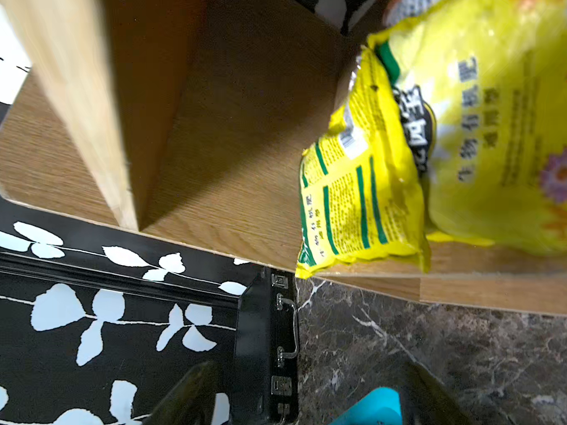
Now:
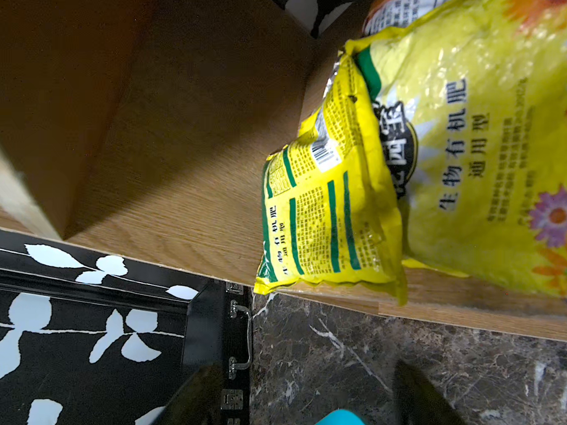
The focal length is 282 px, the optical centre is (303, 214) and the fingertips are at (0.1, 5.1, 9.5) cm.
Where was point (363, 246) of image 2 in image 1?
[389, 221]
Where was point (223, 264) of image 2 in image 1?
[267, 251]
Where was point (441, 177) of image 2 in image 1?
[459, 151]
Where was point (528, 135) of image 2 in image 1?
[535, 102]
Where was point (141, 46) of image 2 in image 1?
[192, 64]
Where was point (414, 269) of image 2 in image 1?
[441, 243]
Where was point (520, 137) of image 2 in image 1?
[528, 105]
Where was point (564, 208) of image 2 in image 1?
out of view
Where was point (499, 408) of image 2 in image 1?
[553, 393]
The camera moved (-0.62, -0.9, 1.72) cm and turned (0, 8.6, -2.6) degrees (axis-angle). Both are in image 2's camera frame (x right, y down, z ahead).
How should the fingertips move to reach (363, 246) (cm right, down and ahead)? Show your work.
Same point in image 1: (389, 221)
Lens distortion: small, but non-square pixels can throw off triangulation
Depth: about 12.8 cm
Right of the camera: about 2.7 cm
Down from the camera: about 1.3 cm
From the fingertips = (right, down, depth) - fingertips = (2.7, 1.3, 12.8) - (0.1, 5.1, 9.5) = (2.6, -3.8, 3.3) cm
Would the fingertips close on that exact spot? no
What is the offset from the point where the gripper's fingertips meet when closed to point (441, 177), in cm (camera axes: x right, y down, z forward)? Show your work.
Same point in image 1: (459, 151)
Lens distortion: small
With the camera's turn undone = (459, 151) rotated by (0, -8.6, 2.6) degrees = (410, 161)
Shift in x = 410 - 441 = -31 px
Pixels from centre = 410 - 303 = 107 px
Depth = (focal length * move right - pixels from centre * move ahead) / shift = (282 * (-0.62) - 107 * 1.72) / (-31) = (-174.84 - 184.04) / (-31) = -358.88 / (-31) = 11.6 cm
Right of the camera = (x - centre x) * depth / focal length = (441 - 303) * 11.6 / 282 = 5.7 cm
Down from the camera = (y - centre y) * depth / focal length = (177 - 214) * 11.6 / 282 = -1.5 cm
From the fingertips = (right, down, depth) - fingertips = (5.7, -1.5, 11.6) - (0.1, 5.1, 9.5) = (5.6, -6.6, 2.1) cm
Would the fingertips close on that exact spot? no
